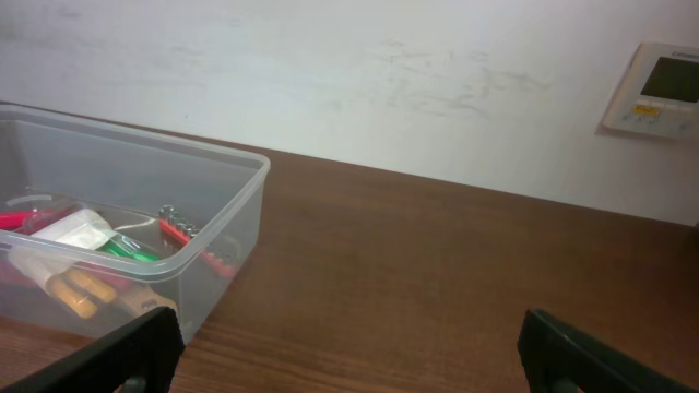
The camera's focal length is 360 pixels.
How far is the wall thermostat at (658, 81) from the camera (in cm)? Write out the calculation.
Physical span ≈ 12.8 cm
Endpoints: (650, 133), (664, 43)
Span in pixels = √((664 - 650)² + (133 - 43)²) = 91 px
Depth = focal length × physical span / span in pixels = 360 × 12.8 / 91 = 50.6 cm
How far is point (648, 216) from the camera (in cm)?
61.6
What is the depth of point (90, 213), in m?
0.310
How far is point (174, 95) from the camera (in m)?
0.628
